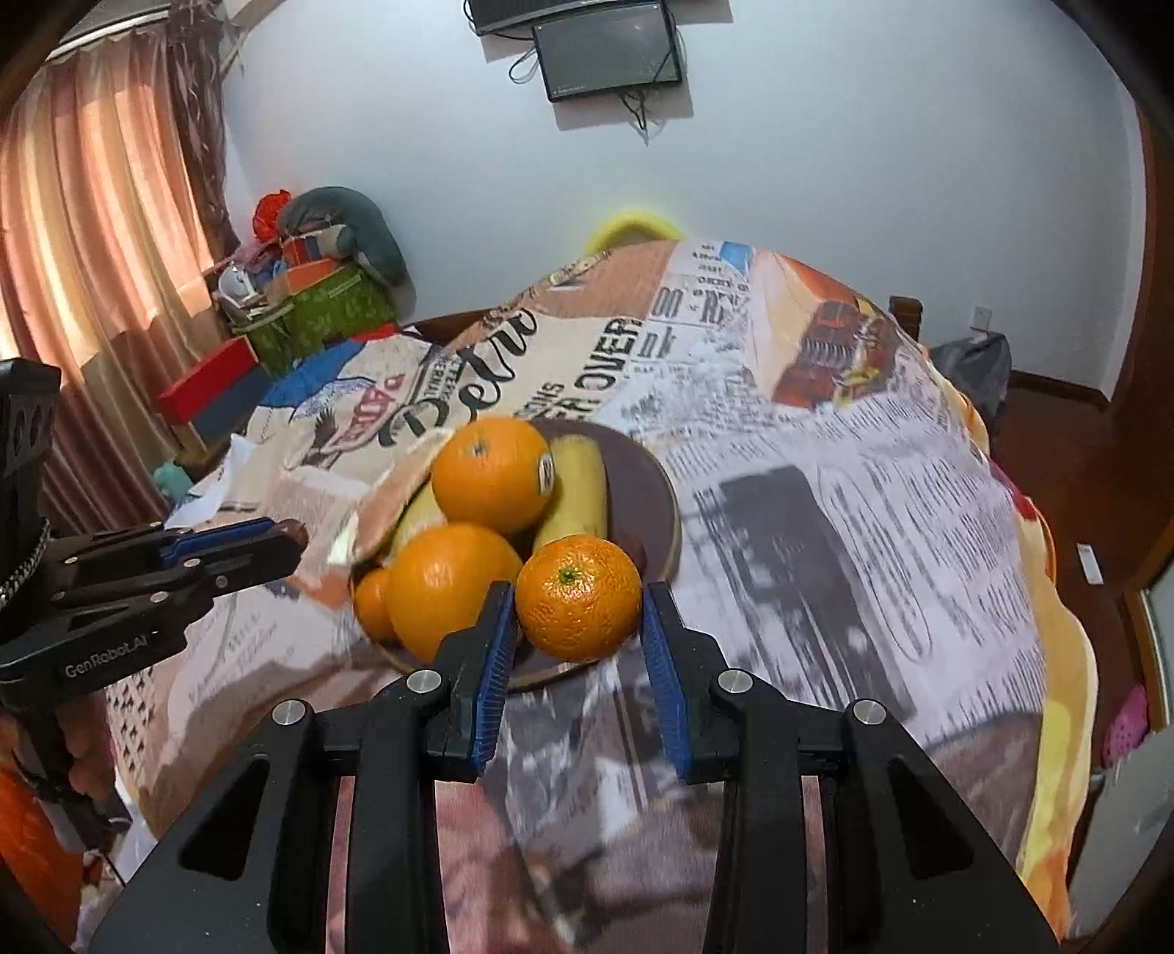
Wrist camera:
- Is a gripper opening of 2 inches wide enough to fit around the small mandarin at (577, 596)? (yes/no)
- Yes
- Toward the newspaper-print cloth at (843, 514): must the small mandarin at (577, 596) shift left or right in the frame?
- Right
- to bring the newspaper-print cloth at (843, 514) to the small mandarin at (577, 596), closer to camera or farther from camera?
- Closer
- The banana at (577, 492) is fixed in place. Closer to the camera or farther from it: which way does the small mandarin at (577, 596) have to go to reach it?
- Farther
